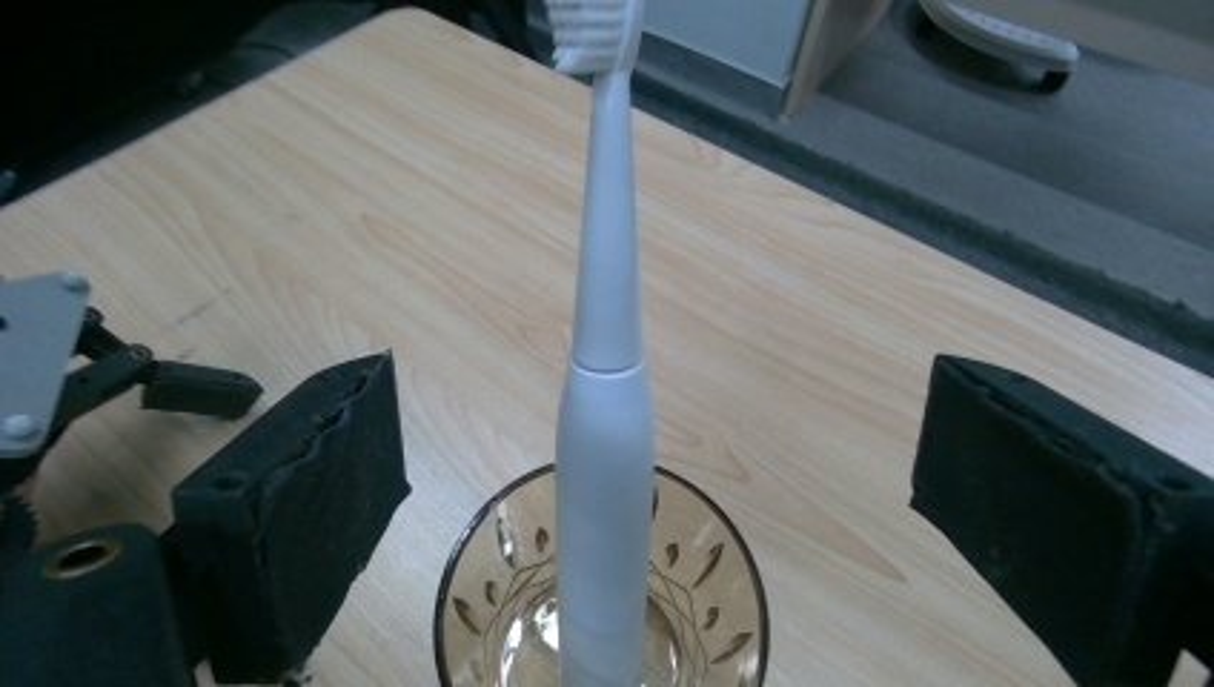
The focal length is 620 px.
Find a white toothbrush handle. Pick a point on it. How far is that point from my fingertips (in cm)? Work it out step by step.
Where the fingertips would meet: pixel (655, 379), depth ≈ 11.2 cm
White toothbrush handle: pixel (605, 427), depth ≈ 13.0 cm
Forward = object depth - fingertip depth = 13.0 - 11.2 = 1.8 cm
Right of the fingertips ≈ -0.9 cm
Down from the fingertips ≈ 1.1 cm
Straight-line distance = √(forward² + right² + down²) = √(1.8² + (-0.9)² + 1.1²) = 2.3 cm
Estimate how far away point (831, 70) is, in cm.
150.2
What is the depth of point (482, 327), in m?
0.310
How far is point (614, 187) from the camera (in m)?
0.115
